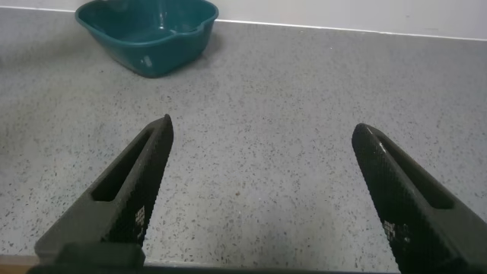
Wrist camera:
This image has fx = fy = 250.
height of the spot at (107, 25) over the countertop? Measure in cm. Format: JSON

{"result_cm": 5.6}

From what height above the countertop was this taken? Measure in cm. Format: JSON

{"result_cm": 25.6}

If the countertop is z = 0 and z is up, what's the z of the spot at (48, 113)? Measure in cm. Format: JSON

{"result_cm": 0.0}

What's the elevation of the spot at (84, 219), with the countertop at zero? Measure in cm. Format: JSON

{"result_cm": 18.9}

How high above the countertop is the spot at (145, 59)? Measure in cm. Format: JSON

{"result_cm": 5.1}

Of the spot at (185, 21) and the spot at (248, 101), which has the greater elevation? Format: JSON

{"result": "spot at (185, 21)"}

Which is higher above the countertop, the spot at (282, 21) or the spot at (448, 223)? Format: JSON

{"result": "spot at (448, 223)"}

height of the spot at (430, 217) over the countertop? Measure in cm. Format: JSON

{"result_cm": 19.0}

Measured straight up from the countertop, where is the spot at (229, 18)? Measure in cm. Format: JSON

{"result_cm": 1.8}

